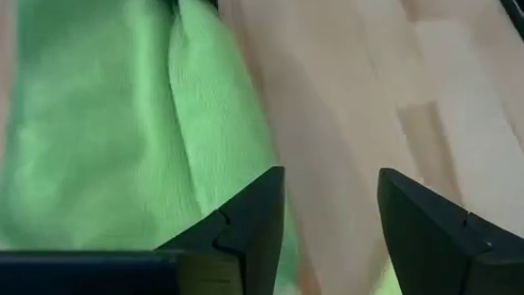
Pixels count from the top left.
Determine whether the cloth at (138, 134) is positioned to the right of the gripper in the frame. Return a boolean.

False

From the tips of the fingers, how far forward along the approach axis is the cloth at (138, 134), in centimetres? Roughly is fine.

That'd be 8 centimetres.

